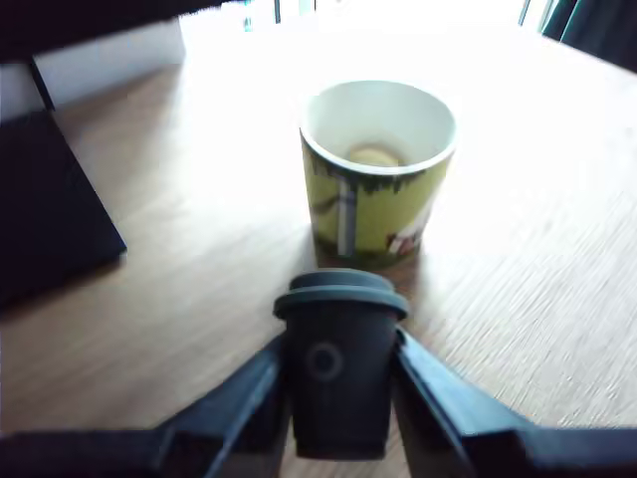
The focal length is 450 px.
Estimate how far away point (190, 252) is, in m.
0.277
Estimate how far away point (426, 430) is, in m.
0.092
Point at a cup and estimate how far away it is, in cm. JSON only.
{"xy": [379, 138], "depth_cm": 28.3}
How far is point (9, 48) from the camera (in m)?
0.208
